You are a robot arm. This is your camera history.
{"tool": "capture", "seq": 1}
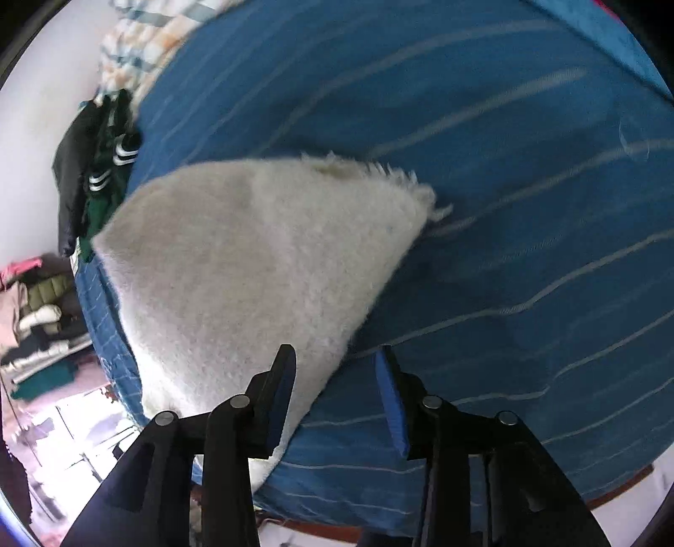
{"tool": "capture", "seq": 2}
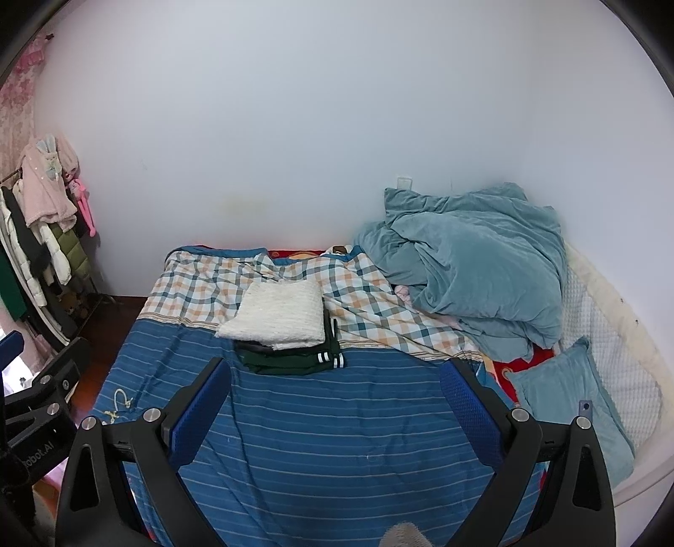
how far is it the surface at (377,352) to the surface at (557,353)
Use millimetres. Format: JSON {"estimate_mm": 1083}
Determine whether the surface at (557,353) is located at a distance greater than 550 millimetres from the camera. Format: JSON {"estimate": true}
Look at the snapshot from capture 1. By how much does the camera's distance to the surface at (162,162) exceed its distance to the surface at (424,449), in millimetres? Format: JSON {"estimate_mm": 242}
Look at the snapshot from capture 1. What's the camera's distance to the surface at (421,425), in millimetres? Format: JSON {"estimate_mm": 71}
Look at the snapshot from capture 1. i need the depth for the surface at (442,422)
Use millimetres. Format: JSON {"estimate_mm": 68}
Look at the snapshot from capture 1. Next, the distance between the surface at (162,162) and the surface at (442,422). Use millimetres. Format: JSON {"estimate_mm": 453}
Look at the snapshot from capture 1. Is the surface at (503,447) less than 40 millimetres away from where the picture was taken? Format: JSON {"estimate": false}
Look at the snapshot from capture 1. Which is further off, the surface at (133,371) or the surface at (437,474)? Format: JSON {"estimate": "surface at (133,371)"}
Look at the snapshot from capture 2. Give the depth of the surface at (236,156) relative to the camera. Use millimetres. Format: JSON {"estimate_mm": 1278}
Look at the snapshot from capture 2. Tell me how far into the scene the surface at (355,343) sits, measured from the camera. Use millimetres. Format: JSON {"estimate_mm": 1130}
